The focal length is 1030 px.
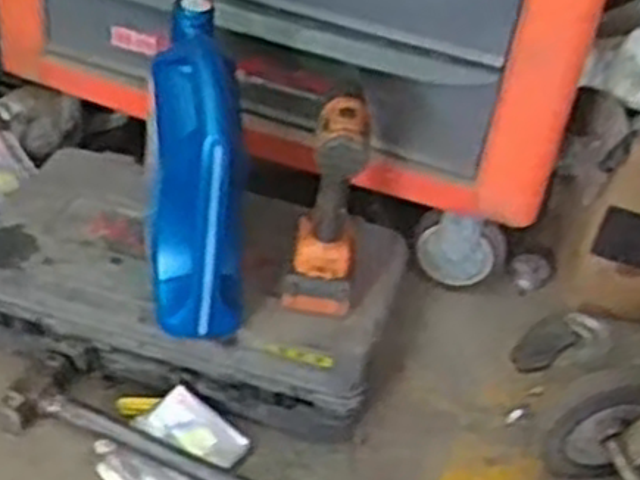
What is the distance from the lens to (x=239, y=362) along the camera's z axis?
1.136 metres

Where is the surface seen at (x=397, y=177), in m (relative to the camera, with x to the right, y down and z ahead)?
(0.098, -0.079, 1.331)

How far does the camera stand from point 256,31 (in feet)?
4.041

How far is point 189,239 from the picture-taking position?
104.6 cm

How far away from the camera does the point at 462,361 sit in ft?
4.365

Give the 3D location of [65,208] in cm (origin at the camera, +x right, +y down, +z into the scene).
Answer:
(-31.9, -4.0, 127.4)

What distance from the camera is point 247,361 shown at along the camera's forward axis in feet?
3.721

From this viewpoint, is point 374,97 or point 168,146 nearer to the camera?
point 168,146

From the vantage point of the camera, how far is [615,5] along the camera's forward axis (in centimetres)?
136.5

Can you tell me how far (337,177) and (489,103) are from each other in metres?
0.202

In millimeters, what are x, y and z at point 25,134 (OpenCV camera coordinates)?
(-411, -147, 1418)

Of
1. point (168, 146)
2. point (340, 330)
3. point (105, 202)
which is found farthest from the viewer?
point (105, 202)

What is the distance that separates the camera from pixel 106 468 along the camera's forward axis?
1102 millimetres

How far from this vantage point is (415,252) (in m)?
1.434

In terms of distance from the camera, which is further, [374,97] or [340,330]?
[374,97]

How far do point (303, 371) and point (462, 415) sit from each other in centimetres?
25.8

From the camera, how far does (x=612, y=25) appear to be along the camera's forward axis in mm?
1229

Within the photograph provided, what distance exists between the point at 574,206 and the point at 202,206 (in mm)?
568

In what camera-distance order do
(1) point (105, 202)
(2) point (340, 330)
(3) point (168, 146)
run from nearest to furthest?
(3) point (168, 146) < (2) point (340, 330) < (1) point (105, 202)

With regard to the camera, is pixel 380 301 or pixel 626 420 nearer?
pixel 626 420

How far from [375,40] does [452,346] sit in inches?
15.87

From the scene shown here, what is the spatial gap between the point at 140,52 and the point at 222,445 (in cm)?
51.4

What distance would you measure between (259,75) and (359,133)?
279mm
